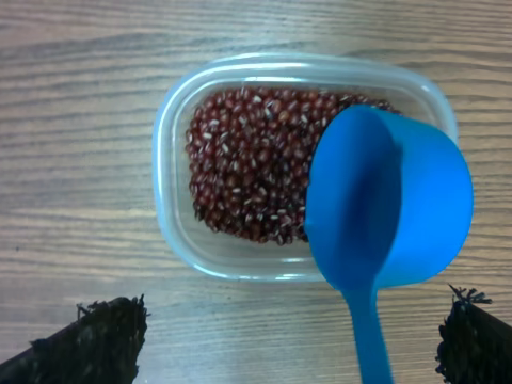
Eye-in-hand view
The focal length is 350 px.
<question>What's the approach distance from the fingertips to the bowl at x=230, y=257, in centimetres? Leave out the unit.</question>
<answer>8.7</answer>
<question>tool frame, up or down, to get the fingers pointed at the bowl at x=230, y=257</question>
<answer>down</answer>
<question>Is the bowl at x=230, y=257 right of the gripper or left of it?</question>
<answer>left</answer>
